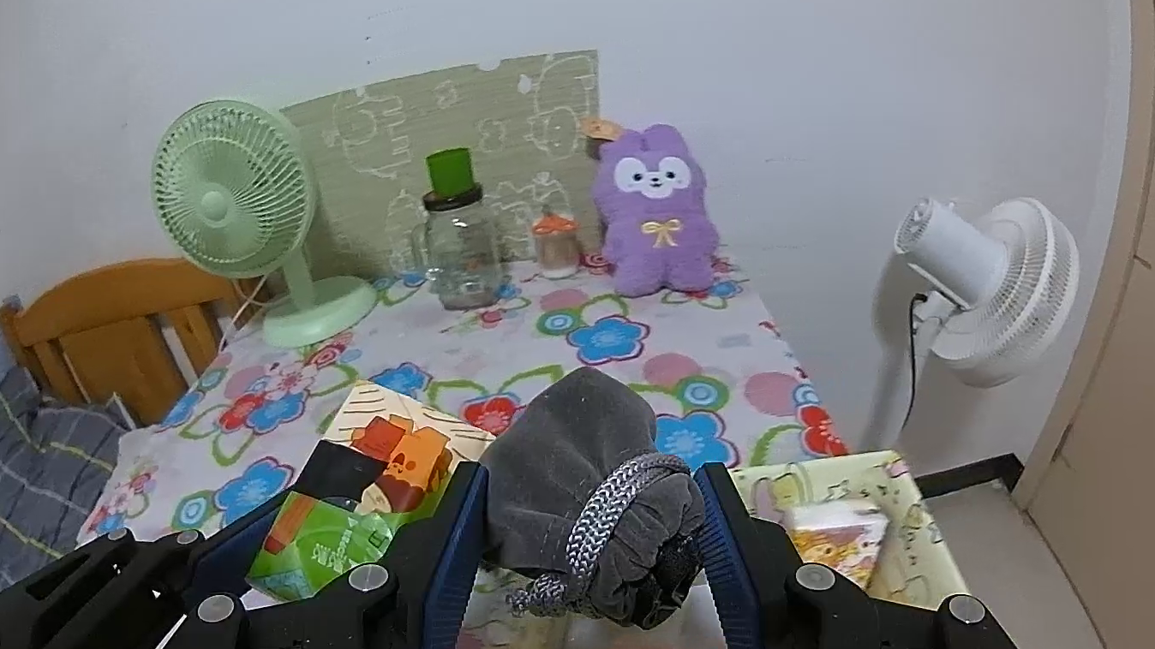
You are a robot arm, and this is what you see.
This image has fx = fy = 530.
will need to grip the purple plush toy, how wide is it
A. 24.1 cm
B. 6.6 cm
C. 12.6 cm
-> C.
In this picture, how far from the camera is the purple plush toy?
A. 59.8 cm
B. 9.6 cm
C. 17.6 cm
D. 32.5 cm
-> A.
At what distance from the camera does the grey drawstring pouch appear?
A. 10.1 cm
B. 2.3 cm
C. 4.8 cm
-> A.
